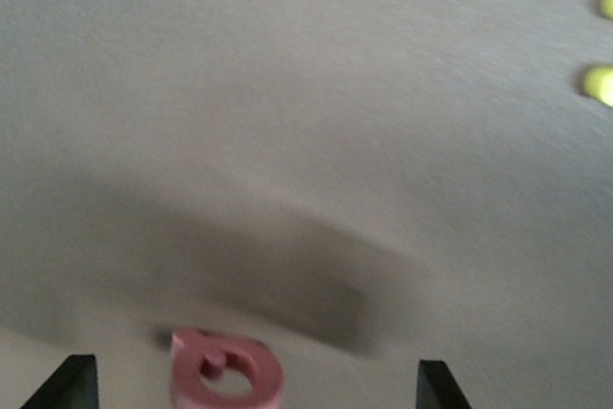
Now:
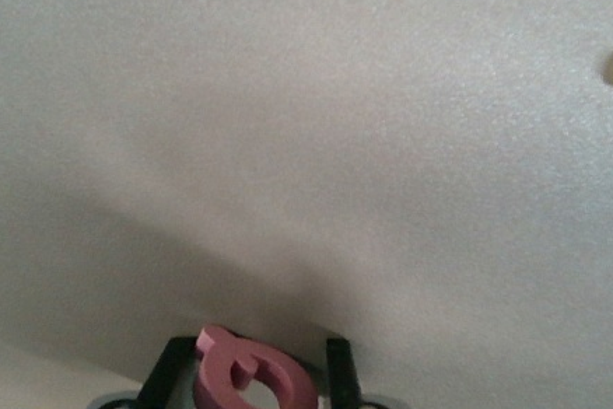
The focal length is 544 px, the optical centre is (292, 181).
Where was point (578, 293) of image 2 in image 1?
[559, 284]
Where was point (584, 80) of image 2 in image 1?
[557, 91]
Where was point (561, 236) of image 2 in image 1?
[542, 232]
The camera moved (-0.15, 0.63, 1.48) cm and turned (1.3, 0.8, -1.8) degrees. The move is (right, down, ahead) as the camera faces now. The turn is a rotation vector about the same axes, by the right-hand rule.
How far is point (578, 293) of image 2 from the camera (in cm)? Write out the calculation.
Same point in image 1: (559, 284)
Lens distortion: small
Corrected for the turn = (559, 284) rotated by (-1.3, -0.8, 1.8) degrees = (547, 304)
Parallax in x = 547 − 578 = -31 px
Pixels from centre = 547 − 292 = 255 px
Depth = (focal length × move right − pixels from centre × move ahead) / parallax = (544 × (-0.15) − 255 × 1.48) / (-31) = (-81.6 − 377.4) / (-31) = -459 / (-31) = 14.8 cm
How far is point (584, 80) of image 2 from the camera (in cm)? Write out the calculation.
Same point in image 1: (557, 91)
Lens distortion: small
Corrected for the turn = (557, 91) rotated by (-1.3, -0.8, 1.8) degrees = (549, 112)
Parallax in x = 549 − 584 = -35 px
Pixels from centre = 549 − 292 = 257 px
Depth = (focal length × move right − pixels from centre × move ahead) / parallax = (544 × (-0.15) − 257 × 1.48) / (-35) = (-81.6 − 380.36) / (-35) = -461.96 / (-35) = 13.2 cm
